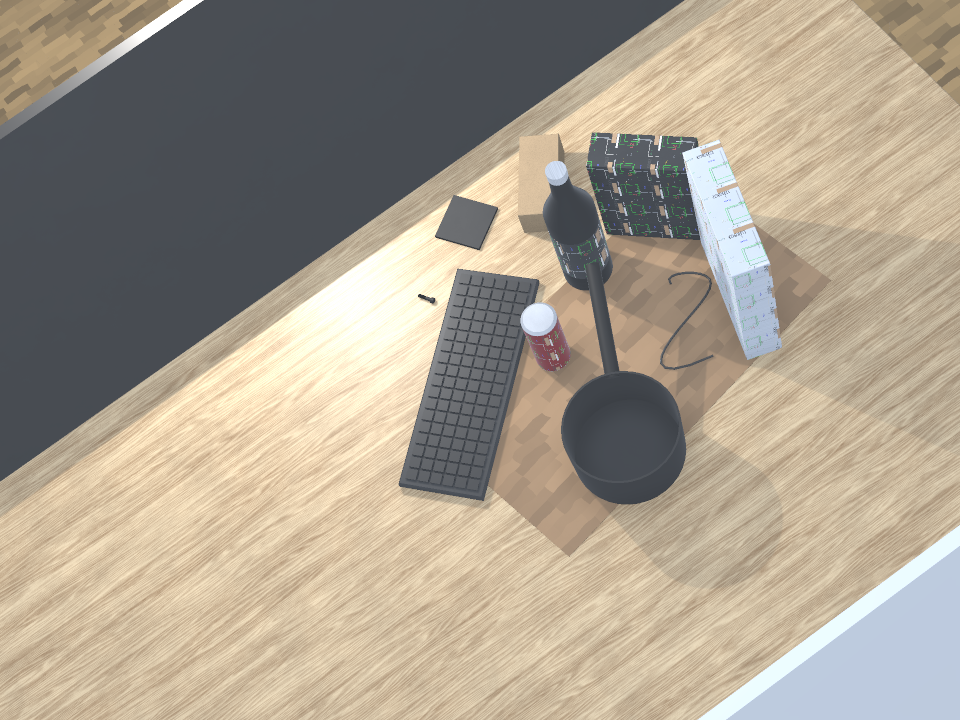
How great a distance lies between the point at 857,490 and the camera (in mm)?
2705

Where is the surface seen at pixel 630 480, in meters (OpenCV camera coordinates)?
(0.209, 0.167, 2.676)

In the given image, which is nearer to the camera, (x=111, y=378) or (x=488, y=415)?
(x=488, y=415)

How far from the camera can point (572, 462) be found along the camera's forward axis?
270.7 centimetres

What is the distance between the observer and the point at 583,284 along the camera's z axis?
9.511 ft

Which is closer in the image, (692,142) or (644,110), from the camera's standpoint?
(692,142)

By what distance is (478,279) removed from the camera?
2943 millimetres

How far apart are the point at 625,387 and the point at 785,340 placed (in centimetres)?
24.8

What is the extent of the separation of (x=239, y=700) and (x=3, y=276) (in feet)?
2.393

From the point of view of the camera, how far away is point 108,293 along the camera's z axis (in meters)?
3.082

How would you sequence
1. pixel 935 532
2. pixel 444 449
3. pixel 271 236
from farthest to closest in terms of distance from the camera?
1. pixel 271 236
2. pixel 444 449
3. pixel 935 532

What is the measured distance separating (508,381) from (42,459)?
0.739 metres

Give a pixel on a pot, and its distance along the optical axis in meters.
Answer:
[622, 423], 2.812 meters

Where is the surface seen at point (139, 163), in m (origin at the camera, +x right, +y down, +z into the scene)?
(-0.509, -0.294, 2.888)

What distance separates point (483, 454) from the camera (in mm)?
2826

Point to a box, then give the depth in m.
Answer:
(733, 249), 2.589 m

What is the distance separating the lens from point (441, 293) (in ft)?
9.730

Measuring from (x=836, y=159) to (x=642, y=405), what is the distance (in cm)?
49.0

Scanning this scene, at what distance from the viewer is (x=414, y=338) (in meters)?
2.943
